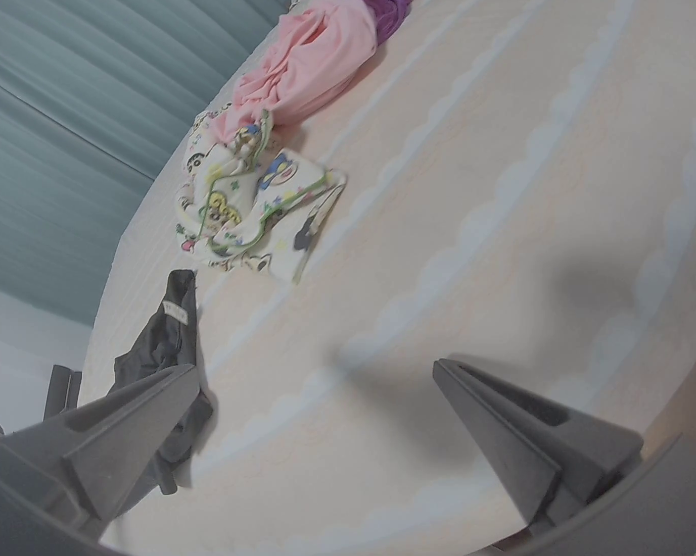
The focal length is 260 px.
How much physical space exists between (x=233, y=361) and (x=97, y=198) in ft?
6.11

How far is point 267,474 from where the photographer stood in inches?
5.31

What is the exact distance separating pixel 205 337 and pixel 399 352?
0.19m

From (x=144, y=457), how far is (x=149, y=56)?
173.8cm

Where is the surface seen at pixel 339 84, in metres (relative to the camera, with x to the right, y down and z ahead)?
(-0.003, -0.199, 0.227)

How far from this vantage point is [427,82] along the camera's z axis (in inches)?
6.78

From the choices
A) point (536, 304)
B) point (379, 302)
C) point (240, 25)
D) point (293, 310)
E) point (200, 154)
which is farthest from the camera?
point (240, 25)

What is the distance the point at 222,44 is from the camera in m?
0.98

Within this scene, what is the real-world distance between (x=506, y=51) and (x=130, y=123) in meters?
1.75

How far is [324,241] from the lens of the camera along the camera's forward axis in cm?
18.1

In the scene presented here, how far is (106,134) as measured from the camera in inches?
37.88

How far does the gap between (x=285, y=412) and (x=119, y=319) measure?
23.78 inches

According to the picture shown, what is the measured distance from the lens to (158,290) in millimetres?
364

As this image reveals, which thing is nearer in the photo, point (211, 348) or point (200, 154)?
point (211, 348)

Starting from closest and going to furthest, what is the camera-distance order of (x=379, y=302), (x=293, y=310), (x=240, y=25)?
(x=379, y=302) < (x=293, y=310) < (x=240, y=25)

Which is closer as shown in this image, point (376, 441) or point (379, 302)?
point (376, 441)

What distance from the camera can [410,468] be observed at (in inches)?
3.97

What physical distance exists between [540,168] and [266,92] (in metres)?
0.29

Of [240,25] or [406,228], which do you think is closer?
[406,228]

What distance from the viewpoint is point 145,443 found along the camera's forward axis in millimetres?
56

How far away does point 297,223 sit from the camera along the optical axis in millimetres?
193

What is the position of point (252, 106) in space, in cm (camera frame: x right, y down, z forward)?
(-10.9, -20.2, 25.6)

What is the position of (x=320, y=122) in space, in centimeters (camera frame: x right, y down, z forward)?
(-2.6, -16.1, 24.3)
